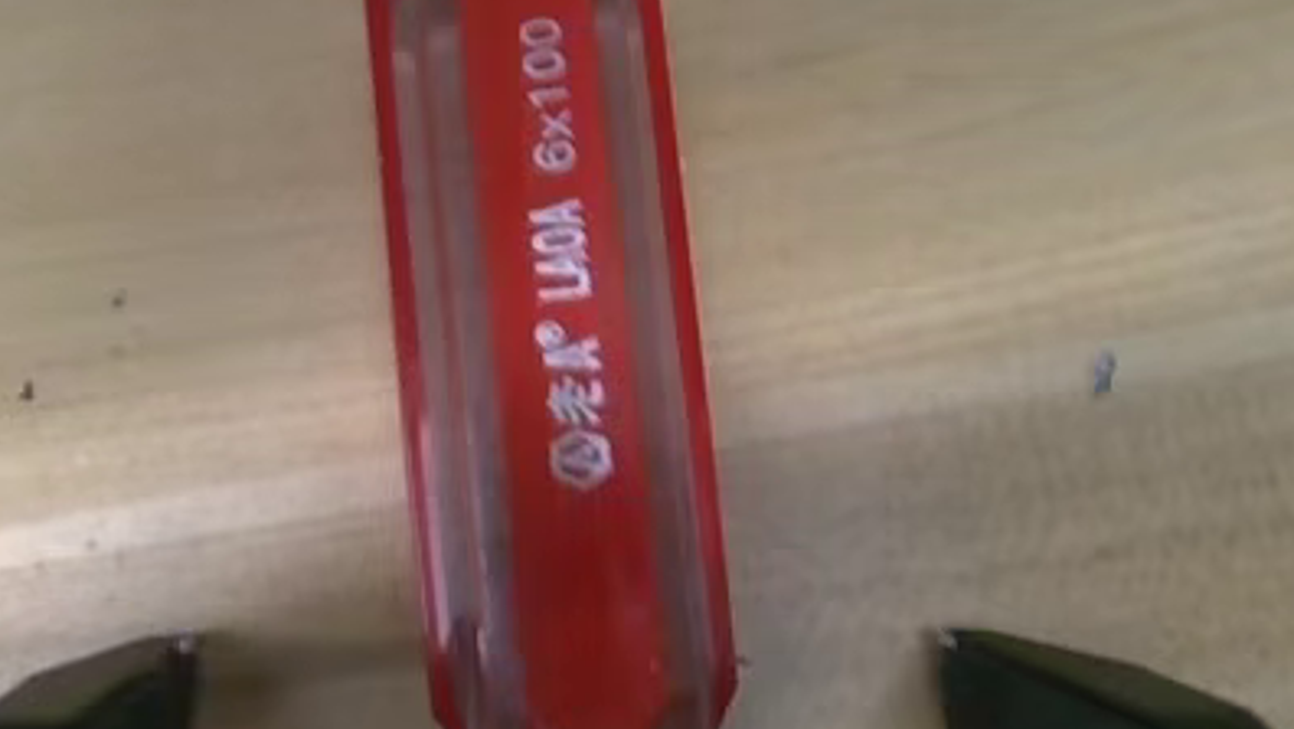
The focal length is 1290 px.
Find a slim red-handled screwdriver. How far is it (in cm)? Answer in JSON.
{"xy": [580, 648], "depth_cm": 8.7}
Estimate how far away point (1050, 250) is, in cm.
10.7
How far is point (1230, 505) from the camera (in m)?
0.10
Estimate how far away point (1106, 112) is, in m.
0.11
